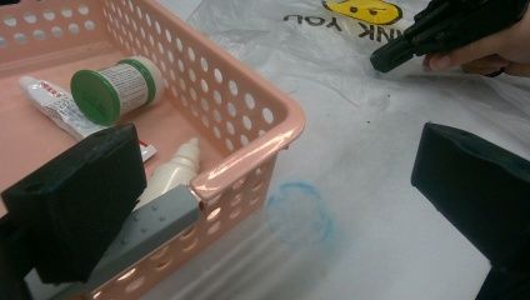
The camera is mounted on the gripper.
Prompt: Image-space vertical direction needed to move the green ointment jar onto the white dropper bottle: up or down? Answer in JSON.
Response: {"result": "down"}

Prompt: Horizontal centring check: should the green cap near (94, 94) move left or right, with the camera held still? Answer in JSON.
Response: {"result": "right"}

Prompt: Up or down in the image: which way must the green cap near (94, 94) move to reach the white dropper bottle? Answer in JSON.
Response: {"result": "down"}

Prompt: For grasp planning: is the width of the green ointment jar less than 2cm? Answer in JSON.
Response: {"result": false}

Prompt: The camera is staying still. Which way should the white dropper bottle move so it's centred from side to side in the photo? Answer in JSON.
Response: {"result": "right"}

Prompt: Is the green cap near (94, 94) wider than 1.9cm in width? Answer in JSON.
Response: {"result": true}

